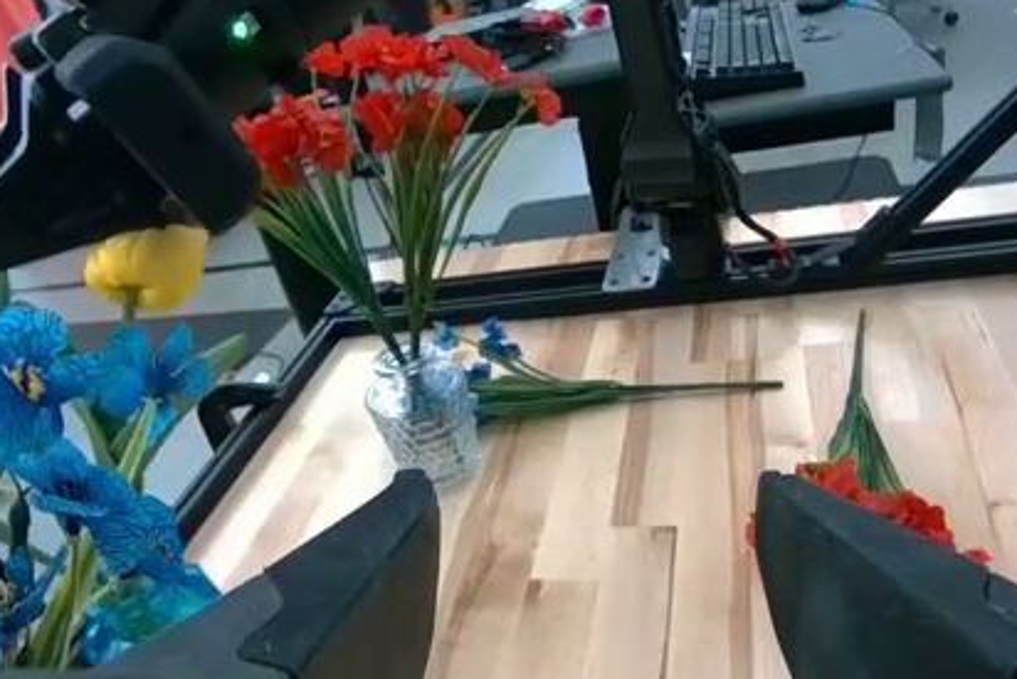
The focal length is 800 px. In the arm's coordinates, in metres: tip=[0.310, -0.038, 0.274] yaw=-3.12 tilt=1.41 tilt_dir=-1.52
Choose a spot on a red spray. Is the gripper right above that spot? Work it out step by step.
Red spray: pixel (378, 97)
Going straight down, the gripper lands: below the picture
Offset right in the picture ≈ -0.105 m
Offset up in the picture ≈ 0.416 m
Picture right, in the arm's axes = (cos(yaw), sin(yaw)) = (cos(-3.12), sin(-3.12)) = (-1.000, -0.022)
Picture up, in the arm's axes = (-sin(yaw), cos(yaw)) = (0.022, -1.000)
Move = offset right * picture right + offset up * picture up = -0.105 * (-1.000, -0.022) + 0.416 * (0.022, -1.000) = (0.114, -0.414) m
Goal = tip + move = (0.310, -0.038) + (0.114, -0.414) = (0.424, -0.452) m
Length of the move = sqrt(0.114^2 + (-0.414)^2) = 0.429 m
Lined up (within 0.02 m)? 0.429 >= 0.02, so no
